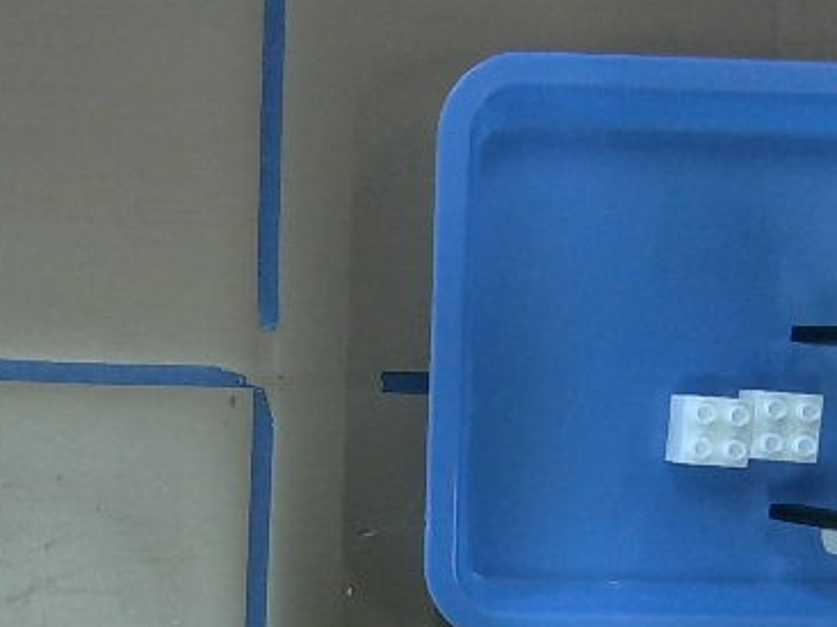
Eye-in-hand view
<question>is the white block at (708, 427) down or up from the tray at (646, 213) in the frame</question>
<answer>Down</answer>
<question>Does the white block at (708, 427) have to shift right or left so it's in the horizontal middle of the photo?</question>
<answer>Left</answer>
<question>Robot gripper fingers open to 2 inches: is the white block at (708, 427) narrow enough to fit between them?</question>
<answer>Yes</answer>
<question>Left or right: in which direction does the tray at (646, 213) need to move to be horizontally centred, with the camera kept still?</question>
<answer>Left</answer>
